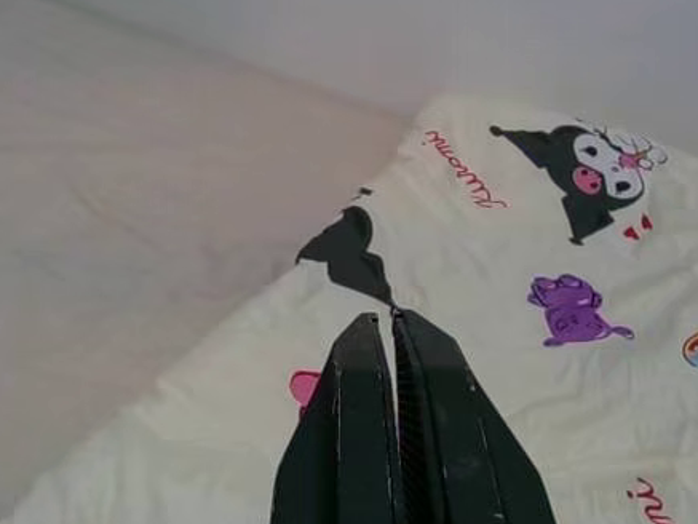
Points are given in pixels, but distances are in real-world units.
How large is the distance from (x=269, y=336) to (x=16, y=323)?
0.233 meters

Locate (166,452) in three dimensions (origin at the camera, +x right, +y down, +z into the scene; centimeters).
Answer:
(-12.4, 12.9, 43.5)

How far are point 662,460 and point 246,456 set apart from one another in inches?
12.83

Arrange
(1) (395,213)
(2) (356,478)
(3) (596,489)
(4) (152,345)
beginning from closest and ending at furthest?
1. (2) (356,478)
2. (3) (596,489)
3. (4) (152,345)
4. (1) (395,213)

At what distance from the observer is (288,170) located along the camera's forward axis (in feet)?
2.814

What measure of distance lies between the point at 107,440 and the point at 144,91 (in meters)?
0.647

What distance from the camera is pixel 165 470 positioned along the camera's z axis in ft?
1.388

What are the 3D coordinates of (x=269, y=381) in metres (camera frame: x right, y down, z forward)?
(-0.063, 0.093, 0.506)

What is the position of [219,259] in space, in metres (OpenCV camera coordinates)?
(-0.140, -0.003, 0.695)

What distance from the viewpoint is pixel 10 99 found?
2.834ft

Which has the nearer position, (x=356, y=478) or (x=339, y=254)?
(x=356, y=478)

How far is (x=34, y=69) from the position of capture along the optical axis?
93.1 cm

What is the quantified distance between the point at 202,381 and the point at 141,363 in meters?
0.091

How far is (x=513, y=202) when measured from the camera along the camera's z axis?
0.787 meters

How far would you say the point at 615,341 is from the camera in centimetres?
62.8

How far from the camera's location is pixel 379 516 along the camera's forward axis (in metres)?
0.068

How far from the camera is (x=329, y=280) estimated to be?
0.614 metres

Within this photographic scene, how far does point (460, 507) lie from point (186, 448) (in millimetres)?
404

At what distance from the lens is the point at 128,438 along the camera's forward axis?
439 mm

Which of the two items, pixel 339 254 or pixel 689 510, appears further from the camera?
pixel 339 254

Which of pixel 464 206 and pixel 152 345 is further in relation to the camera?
pixel 464 206

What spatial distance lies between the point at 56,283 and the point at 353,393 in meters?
0.609

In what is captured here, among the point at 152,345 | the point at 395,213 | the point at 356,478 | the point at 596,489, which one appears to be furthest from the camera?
the point at 395,213
